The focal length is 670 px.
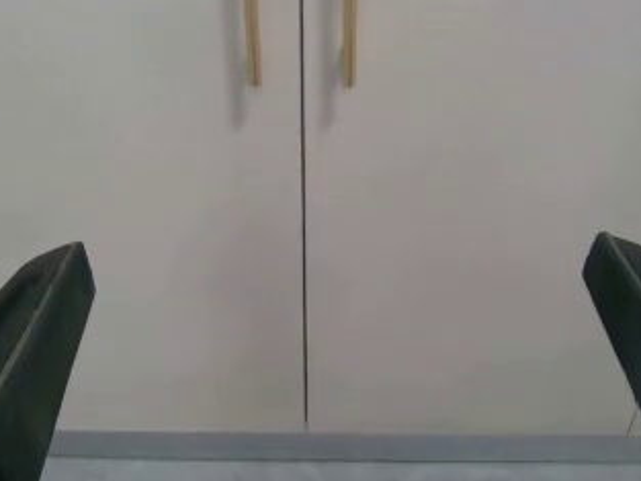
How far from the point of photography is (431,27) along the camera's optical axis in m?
0.595

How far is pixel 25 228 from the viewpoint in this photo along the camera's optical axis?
2.311 feet

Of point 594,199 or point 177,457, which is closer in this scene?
point 594,199

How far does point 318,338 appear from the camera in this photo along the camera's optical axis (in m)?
0.787

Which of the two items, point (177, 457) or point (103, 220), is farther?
point (177, 457)

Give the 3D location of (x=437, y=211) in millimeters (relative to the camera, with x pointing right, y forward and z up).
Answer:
(119, 694, 28)

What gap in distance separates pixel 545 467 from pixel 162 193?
2.226 feet

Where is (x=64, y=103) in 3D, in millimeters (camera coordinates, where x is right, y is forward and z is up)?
(-242, 630, 129)

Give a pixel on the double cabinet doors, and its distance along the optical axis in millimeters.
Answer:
(300,140), 651 millimeters

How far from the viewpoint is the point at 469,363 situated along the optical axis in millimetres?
807

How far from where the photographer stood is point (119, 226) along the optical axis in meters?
0.702

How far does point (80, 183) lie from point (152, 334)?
0.206 metres

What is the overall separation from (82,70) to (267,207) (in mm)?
217

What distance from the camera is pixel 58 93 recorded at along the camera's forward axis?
62.6 centimetres

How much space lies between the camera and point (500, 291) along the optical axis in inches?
29.47

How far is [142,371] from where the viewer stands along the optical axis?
81.4cm

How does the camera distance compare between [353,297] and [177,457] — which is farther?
[177,457]

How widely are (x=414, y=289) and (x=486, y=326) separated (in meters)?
0.101
